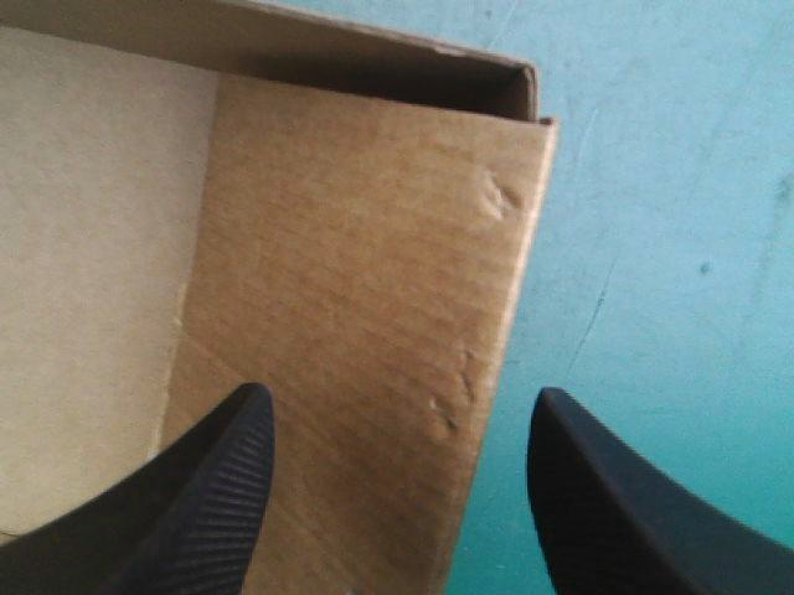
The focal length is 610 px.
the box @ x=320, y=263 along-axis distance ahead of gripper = 0.026 m.
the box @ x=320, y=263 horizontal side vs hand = Left.
